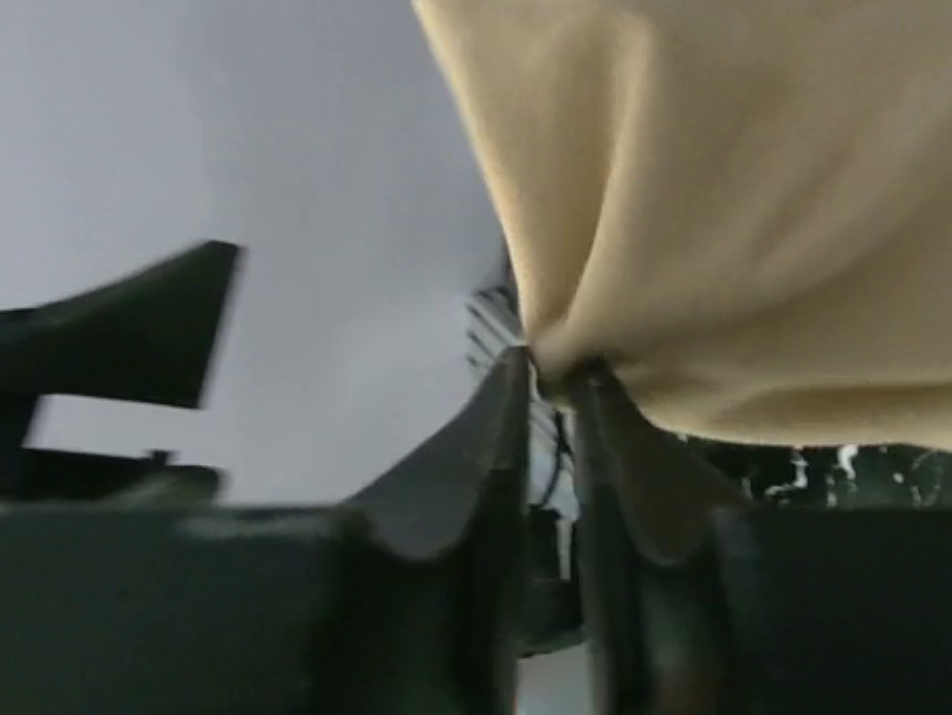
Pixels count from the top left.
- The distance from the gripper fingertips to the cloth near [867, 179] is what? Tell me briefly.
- The cloth near [867, 179] lies roughly 7.5 centimetres from the fingertips.
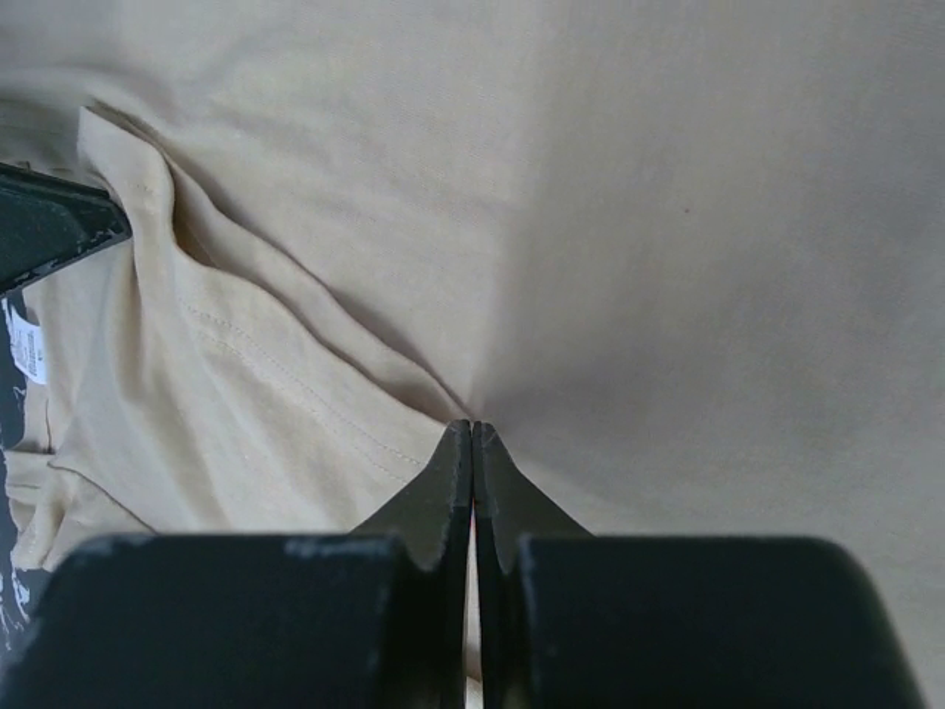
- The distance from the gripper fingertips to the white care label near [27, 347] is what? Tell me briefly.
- The white care label near [27, 347] lies roughly 24.7 centimetres from the fingertips.
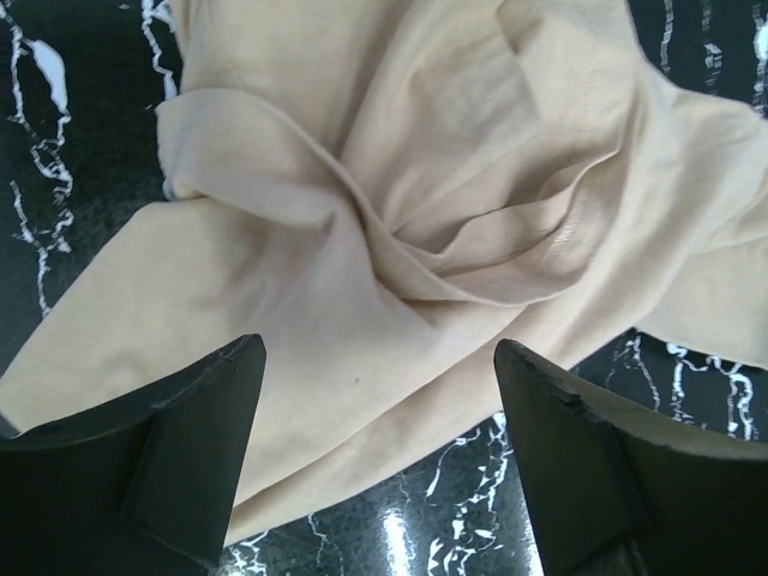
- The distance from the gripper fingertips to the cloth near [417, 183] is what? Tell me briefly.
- The cloth near [417, 183] lies roughly 8.2 centimetres from the fingertips.
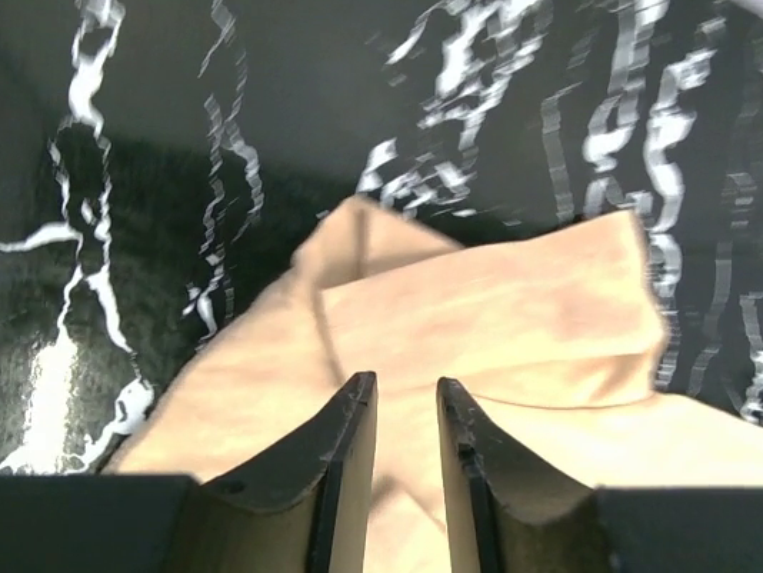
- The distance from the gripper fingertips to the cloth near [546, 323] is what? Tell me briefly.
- The cloth near [546, 323] lies roughly 11.4 centimetres from the fingertips.
